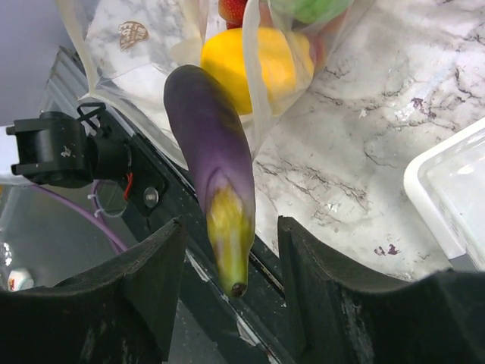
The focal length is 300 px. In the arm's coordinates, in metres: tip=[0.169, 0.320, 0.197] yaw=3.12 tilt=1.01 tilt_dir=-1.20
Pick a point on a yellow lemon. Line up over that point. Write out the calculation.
Yellow lemon: at (223, 57)
Going straight down, the gripper lands at: (233, 223)
Offset right in the image ≈ -0.051 m
Offset up in the image ≈ 0.122 m
Image right, in the arm's axes = (cos(yaw), sin(yaw)) = (cos(3.12), sin(3.12)) = (-1.000, 0.022)
Image up, in the arm's axes = (-sin(yaw), cos(yaw)) = (-0.022, -1.000)
Move = offset right · image right + offset up · image up = -0.051 · (-1.000, 0.022) + 0.122 · (-0.022, -1.000) = (0.048, -0.123) m
Goal = tip + move = (0.169, 0.320) + (0.048, -0.123) = (0.217, 0.197) m
Length of the move = √(0.048² + (-0.123)²) = 0.132 m
Lined up before moving (within 0.02 m)? 0.132 ≥ 0.02, so no
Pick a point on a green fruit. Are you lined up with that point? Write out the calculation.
Green fruit: at (308, 11)
Going straight down, the gripper lands at: (233, 223)
Offset right in the image ≈ 0.022 m
Offset up in the image ≈ 0.132 m
Image right, in the arm's axes = (cos(yaw), sin(yaw)) = (cos(3.12), sin(3.12)) = (-1.000, 0.022)
Image up, in the arm's axes = (-sin(yaw), cos(yaw)) = (-0.022, -1.000)
Move = offset right · image right + offset up · image up = 0.022 · (-1.000, 0.022) + 0.132 · (-0.022, -1.000) = (-0.025, -0.132) m
Goal = tip + move = (0.169, 0.320) + (-0.025, -0.132) = (0.144, 0.188) m
Length of the move = √((-0.025)² + (-0.132)²) = 0.134 m
Lined up (within 0.02 m)? 0.134 ≥ 0.02, so no
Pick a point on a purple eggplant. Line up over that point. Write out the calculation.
Purple eggplant: at (204, 120)
Going straight down, the gripper lands at: (233, 223)
Offset right in the image ≈ -0.020 m
Offset up in the image ≈ 0.055 m
Image right, in the arm's axes = (cos(yaw), sin(yaw)) = (cos(3.12), sin(3.12)) = (-1.000, 0.022)
Image up, in the arm's axes = (-sin(yaw), cos(yaw)) = (-0.022, -1.000)
Move = offset right · image right + offset up · image up = -0.020 · (-1.000, 0.022) + 0.055 · (-0.022, -1.000) = (0.019, -0.055) m
Goal = tip + move = (0.169, 0.320) + (0.019, -0.055) = (0.188, 0.265) m
Length of the move = √(0.019² + (-0.055)²) = 0.058 m
Lined up before moving (within 0.02 m)? 0.058 ≥ 0.02, so no
